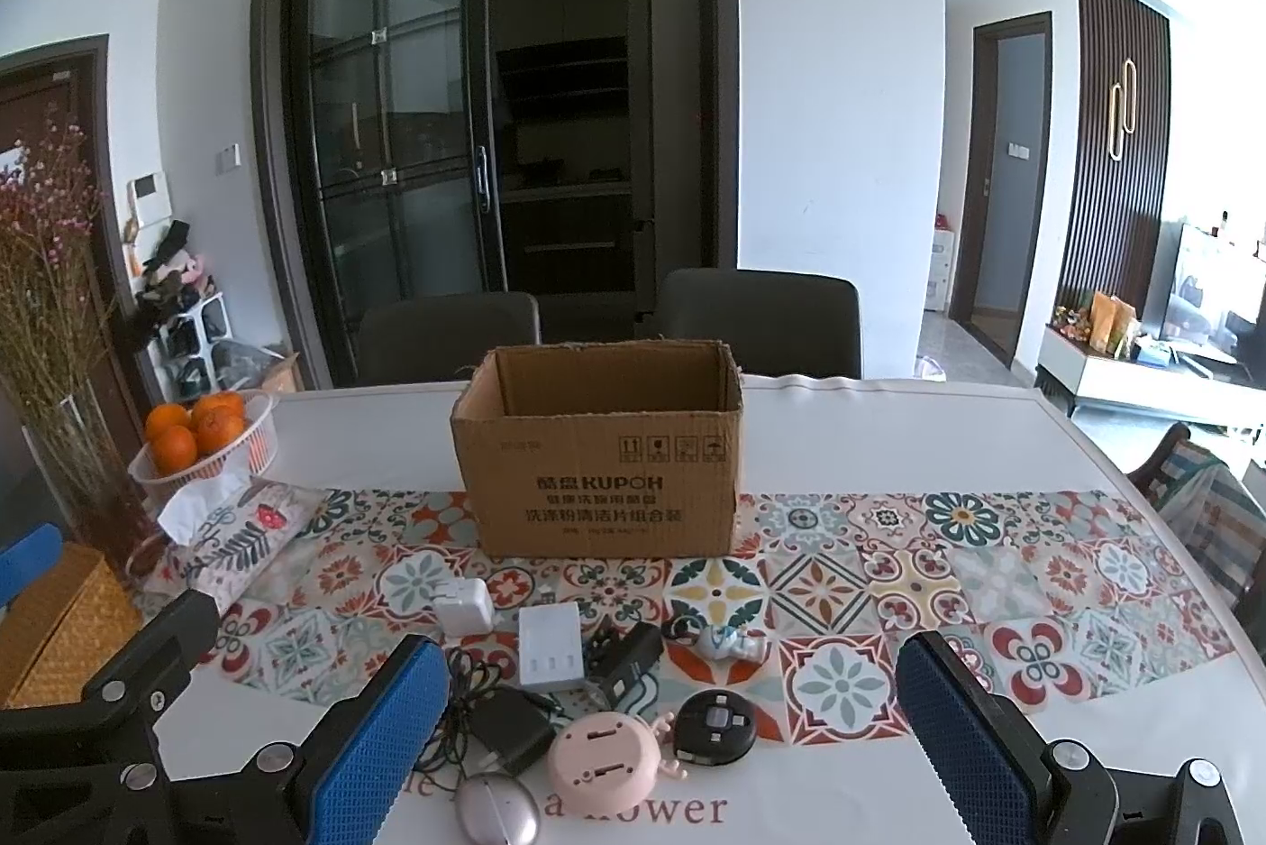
Operator: Quick check: width of the brown cardboard box @ 598,451?
A. 22 cm
B. 11 cm
Robot: A. 22 cm
Operator: What's farther from the viewpoint: the brown cardboard box @ 598,451 or the black round gadget @ 714,728?
A. the brown cardboard box
B. the black round gadget
Robot: A. the brown cardboard box
Operator: How far back from the lens is the white cube charger @ 549,630?
A. 25 cm
B. 42 cm
C. 15 cm
Robot: B. 42 cm
Operator: How far off is the white cube charger @ 549,630 from the black round gadget @ 714,728?
A. 4 cm
B. 8 cm
C. 15 cm
D. 28 cm
Robot: C. 15 cm
